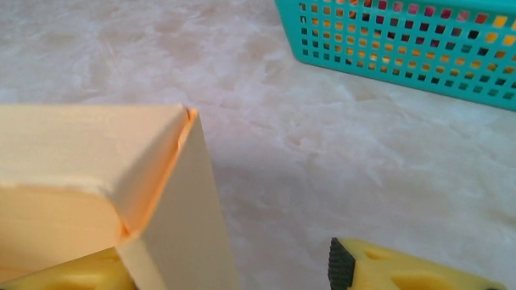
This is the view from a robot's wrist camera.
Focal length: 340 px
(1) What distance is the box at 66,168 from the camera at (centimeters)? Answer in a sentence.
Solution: The camera sees the box at 66,168 at a depth of 6.3 cm.
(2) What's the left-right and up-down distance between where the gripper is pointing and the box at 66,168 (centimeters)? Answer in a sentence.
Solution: The planar move that aligns the end effector with the box at 66,168 is 3.4 cm to the left and 3.8 cm up.
